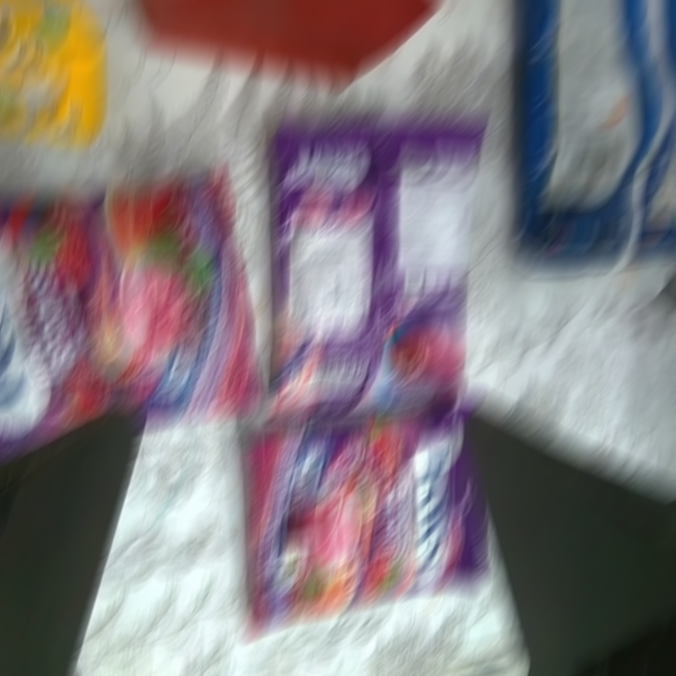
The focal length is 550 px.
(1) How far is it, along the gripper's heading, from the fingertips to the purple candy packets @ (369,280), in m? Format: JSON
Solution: {"estimate_m": 0.152}
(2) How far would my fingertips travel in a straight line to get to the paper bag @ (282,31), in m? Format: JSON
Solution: {"estimate_m": 0.198}
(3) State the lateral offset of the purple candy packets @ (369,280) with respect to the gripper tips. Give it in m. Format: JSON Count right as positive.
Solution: {"right_m": 0.037}
